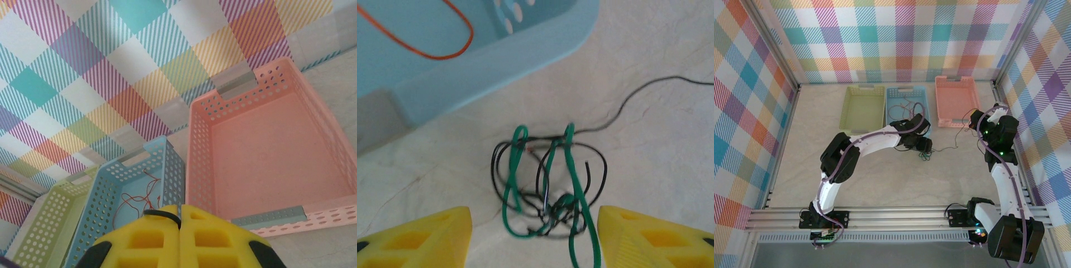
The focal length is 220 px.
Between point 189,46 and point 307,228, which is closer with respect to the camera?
point 307,228

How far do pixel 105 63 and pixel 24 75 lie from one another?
0.215 m

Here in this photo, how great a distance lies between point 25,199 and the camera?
0.882m

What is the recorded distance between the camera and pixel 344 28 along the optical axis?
437 mm

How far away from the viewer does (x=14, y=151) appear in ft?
2.402

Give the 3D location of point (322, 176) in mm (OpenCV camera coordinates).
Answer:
(209, 60, 309)

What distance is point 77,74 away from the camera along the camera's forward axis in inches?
20.84

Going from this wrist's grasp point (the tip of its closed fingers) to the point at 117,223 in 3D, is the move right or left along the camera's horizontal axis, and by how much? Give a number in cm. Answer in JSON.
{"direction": "left", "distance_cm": 13.4}

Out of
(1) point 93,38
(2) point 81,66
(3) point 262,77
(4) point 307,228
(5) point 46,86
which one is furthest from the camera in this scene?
(5) point 46,86

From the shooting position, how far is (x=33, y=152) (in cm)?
73.2

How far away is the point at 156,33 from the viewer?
1.499ft

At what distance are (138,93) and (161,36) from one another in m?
0.153

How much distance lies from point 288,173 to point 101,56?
44.7 centimetres

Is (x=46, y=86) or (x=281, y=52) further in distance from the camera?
(x=46, y=86)

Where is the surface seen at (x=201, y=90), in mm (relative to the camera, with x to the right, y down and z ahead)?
(64, -110, 544)

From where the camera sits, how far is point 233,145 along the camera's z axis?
1.460 feet

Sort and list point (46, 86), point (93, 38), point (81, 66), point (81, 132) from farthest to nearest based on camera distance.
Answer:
point (81, 132) > point (46, 86) > point (81, 66) > point (93, 38)

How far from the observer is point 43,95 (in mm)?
574

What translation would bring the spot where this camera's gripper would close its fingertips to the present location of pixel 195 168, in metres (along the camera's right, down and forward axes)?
(0.032, 0.023, 0.280)

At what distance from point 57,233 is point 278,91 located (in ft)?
2.161

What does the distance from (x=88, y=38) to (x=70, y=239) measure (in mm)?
490

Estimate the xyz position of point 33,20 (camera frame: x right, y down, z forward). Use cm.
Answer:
(-29.4, -23.5, 44.9)

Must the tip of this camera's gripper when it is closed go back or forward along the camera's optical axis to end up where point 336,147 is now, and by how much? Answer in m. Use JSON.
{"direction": "forward", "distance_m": 0.187}

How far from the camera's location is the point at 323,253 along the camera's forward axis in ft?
0.843

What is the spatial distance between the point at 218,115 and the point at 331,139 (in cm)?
24.1

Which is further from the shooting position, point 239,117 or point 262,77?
point 239,117

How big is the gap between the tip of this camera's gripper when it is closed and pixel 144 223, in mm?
22
